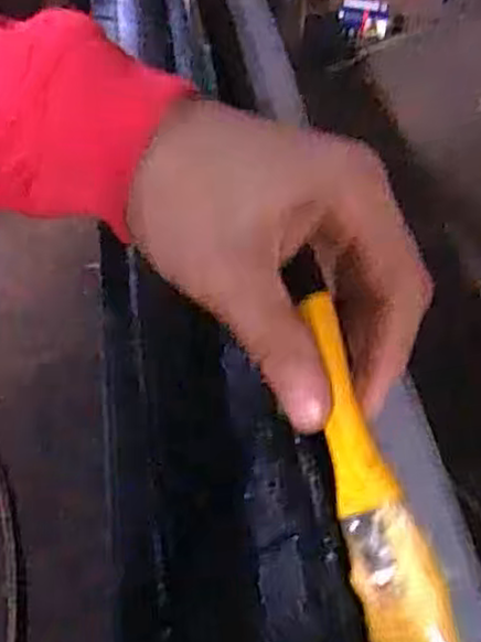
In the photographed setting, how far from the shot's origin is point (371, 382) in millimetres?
257

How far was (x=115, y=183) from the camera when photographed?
285mm

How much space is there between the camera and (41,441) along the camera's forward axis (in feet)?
2.74

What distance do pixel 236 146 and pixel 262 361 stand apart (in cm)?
6.9

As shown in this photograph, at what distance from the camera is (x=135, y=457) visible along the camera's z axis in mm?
746

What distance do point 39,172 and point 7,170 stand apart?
0.037 feet

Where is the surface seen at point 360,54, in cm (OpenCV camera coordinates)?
(21.4, -47.5, 141.0)

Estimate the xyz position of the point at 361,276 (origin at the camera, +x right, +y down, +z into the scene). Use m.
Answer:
(0.038, -0.014, 0.253)

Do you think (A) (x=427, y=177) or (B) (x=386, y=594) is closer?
(B) (x=386, y=594)

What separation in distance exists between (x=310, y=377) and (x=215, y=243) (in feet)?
0.17

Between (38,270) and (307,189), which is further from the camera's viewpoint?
(38,270)

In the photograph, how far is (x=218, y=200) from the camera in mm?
255

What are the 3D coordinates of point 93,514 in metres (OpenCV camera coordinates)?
(-0.133, 0.175, 0.742)

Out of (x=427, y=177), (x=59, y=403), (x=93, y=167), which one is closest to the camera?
(x=93, y=167)

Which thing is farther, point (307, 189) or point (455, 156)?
point (455, 156)

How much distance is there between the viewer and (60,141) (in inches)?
10.65

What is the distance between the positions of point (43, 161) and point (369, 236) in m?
0.12

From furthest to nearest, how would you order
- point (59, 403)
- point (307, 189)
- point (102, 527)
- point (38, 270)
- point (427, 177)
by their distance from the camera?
1. point (427, 177)
2. point (38, 270)
3. point (59, 403)
4. point (102, 527)
5. point (307, 189)

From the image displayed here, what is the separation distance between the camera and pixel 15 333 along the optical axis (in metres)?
0.93

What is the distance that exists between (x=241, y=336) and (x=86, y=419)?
0.61m

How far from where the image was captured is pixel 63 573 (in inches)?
27.50

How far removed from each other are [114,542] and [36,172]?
19.20 inches

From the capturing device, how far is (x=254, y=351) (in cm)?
25.9
